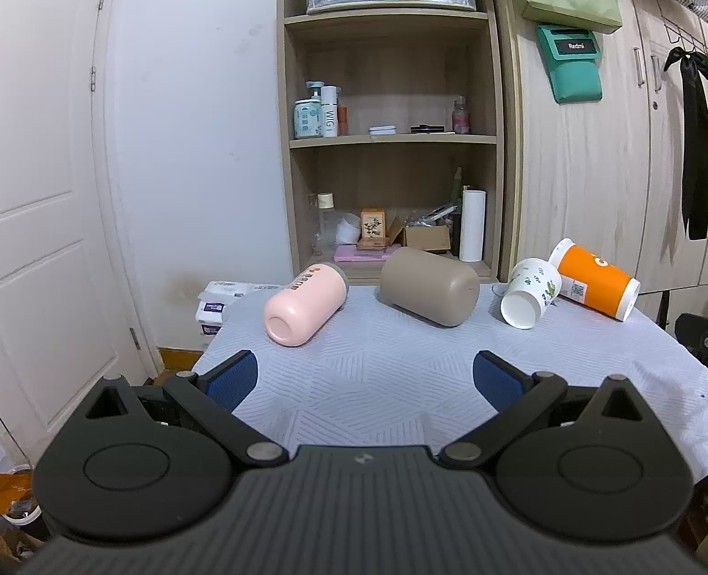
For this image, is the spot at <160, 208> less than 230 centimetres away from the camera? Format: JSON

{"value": true}

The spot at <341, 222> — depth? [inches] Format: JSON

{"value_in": 34.0}

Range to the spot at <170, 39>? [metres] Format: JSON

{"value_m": 0.771}

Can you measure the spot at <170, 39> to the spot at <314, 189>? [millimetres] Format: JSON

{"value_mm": 769}

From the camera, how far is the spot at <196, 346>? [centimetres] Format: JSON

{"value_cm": 125.1}

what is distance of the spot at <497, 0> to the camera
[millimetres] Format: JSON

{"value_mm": 464}

